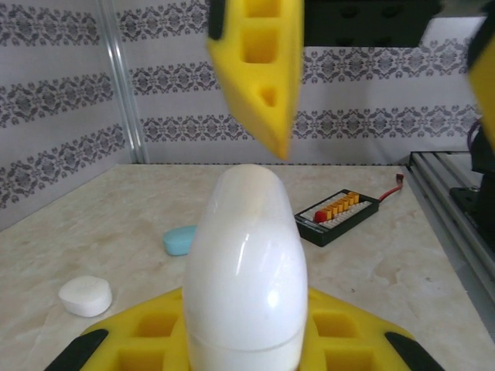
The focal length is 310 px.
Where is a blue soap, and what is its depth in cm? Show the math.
Location: (178, 239)
Edge pixels: (180, 227), (180, 255)
Span in the image = 255 - 227 = 28 px
Actual span ≈ 4.0 cm
Distance = focal length × actual span / span in the image = 310 × 4.0 / 28 = 44.3 cm
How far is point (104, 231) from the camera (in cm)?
50.7
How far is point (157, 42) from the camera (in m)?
0.756
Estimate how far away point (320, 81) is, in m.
0.697
